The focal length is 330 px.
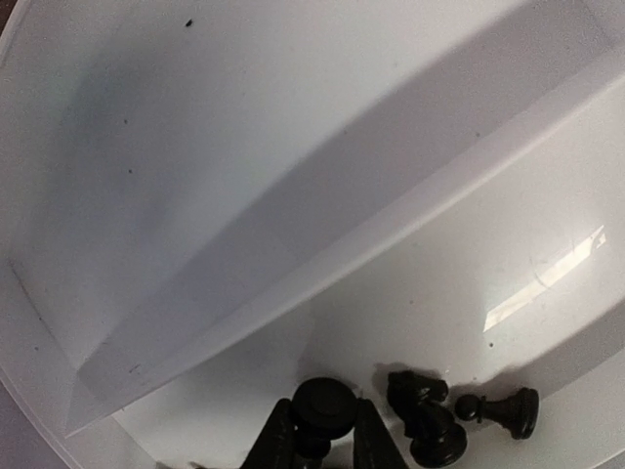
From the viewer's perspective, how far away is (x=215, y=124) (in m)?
0.08

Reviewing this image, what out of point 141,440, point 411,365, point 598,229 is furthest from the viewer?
point 141,440

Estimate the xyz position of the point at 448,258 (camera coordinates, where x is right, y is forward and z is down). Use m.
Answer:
(0.031, 0.077, 0.004)

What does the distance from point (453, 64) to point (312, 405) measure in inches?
3.70

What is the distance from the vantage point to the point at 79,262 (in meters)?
0.11

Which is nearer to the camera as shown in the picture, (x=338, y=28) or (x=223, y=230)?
(x=338, y=28)

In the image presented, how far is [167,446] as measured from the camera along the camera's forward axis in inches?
5.26

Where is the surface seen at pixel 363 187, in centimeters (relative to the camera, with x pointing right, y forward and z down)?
(1.0, 7.7, -1.3)

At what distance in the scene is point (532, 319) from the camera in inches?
2.95

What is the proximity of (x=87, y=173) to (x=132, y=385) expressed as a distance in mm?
94

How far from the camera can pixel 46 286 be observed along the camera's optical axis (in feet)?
0.41

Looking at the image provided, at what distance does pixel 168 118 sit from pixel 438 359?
4.07 inches

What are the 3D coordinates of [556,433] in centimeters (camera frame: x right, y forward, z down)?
(8.3, 8.2, 6.7)

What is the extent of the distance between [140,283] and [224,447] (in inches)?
3.13

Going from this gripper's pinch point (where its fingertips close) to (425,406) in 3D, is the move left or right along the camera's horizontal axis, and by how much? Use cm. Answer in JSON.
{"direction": "right", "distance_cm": 2.9}

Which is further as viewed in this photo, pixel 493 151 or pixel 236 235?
pixel 236 235

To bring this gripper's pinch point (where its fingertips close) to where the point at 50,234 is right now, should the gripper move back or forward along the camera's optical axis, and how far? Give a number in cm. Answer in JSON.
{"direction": "forward", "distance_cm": 1.9}

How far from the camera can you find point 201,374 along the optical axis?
0.356 ft

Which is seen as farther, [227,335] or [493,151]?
[227,335]

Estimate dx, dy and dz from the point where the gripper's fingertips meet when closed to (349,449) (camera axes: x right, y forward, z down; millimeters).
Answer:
(9, 10, 21)

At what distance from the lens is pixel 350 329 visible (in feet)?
0.29

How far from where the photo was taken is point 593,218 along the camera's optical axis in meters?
0.06

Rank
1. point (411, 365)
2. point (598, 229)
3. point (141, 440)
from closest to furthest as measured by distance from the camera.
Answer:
1. point (598, 229)
2. point (411, 365)
3. point (141, 440)

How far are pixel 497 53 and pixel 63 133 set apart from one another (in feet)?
0.47

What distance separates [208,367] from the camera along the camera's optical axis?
0.349 ft

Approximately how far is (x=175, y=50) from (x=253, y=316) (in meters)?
0.08

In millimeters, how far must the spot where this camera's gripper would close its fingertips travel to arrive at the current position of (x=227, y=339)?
39
